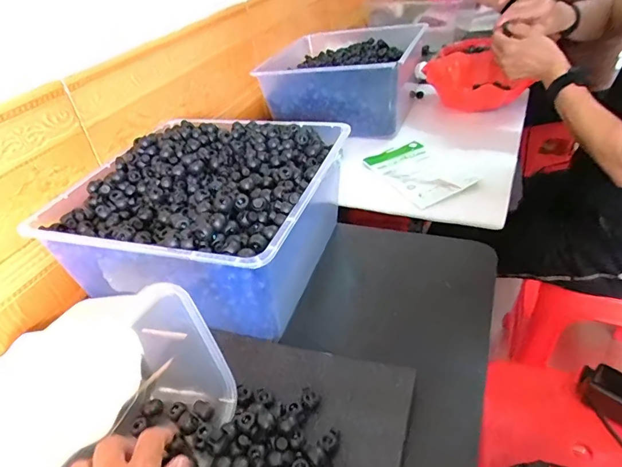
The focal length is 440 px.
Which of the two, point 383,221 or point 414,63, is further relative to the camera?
point 414,63

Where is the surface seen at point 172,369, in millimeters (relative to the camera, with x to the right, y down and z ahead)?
(-135, 132, 425)

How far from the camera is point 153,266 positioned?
43.2 cm

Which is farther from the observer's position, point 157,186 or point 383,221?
point 383,221

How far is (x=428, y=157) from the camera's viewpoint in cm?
76.3

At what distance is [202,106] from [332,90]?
231mm

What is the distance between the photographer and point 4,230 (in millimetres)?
478

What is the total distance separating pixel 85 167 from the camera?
1.814 feet

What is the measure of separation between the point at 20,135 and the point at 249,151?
25.1cm

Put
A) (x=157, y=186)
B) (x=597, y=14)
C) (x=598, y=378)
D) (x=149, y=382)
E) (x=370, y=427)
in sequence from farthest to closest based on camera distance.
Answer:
(x=597, y=14), (x=598, y=378), (x=157, y=186), (x=149, y=382), (x=370, y=427)

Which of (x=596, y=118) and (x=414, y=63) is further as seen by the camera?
(x=414, y=63)

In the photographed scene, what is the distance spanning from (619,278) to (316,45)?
2.599 ft

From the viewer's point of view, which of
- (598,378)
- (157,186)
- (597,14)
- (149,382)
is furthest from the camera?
(597,14)

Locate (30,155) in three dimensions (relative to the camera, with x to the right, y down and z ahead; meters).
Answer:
(-0.314, -0.087, 0.490)

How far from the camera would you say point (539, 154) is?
1729 millimetres

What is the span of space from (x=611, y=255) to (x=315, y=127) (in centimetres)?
57.9

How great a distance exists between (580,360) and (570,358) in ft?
0.105

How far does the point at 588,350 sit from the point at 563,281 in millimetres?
680

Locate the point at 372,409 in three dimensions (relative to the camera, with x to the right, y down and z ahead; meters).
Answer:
(0.056, 0.160, 0.396)

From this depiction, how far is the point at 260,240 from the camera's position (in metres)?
0.409

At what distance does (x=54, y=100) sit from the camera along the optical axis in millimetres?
506

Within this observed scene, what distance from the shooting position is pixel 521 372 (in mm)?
706

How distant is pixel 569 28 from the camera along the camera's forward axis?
2.940 feet
